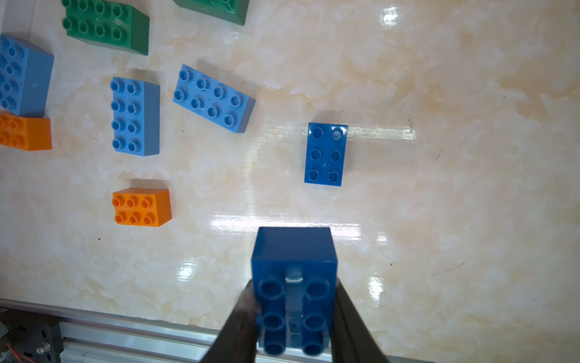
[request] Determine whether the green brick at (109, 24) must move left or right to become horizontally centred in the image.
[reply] Right.
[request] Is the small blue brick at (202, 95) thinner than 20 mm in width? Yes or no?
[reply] No.
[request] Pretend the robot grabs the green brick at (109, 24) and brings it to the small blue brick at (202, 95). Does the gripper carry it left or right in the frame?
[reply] Right.
